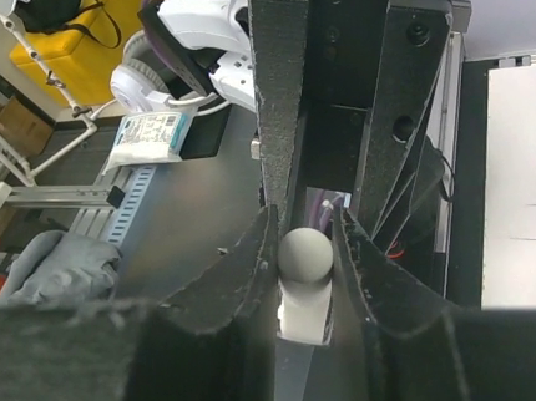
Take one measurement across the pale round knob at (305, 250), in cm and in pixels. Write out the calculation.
Actual size ≈ 1.5 cm
Endpoints: (305, 228), (305, 283)
Apparent size = 283 - 228 = 55 px
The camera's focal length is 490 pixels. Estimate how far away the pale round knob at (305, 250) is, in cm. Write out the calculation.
Distance from the camera = focal length × actual size / apparent size = 490 × 1.5 / 55 = 13.4 cm
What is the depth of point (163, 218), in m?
0.710
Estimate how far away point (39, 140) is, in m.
2.590
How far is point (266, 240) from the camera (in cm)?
11.3
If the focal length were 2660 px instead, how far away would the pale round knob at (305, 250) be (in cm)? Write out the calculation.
Distance from the camera = focal length × actual size / apparent size = 2660 × 1.5 / 55 = 72.5 cm
